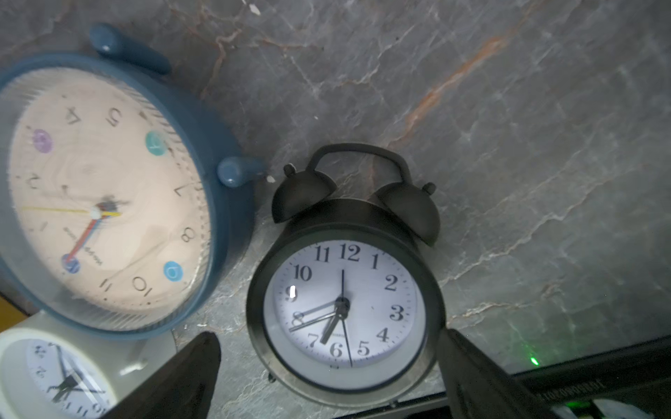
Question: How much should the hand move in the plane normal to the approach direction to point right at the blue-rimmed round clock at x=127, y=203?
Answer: Go 9.7 cm left and 4.0 cm up.

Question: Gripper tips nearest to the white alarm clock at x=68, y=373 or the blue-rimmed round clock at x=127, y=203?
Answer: The blue-rimmed round clock is the closer one.

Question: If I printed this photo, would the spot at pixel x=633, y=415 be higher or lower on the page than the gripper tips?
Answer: The spot at pixel x=633, y=415 is lower in the photo.

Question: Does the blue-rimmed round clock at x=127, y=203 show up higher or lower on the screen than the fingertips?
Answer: In the photo, the blue-rimmed round clock at x=127, y=203 appears higher than the fingertips.

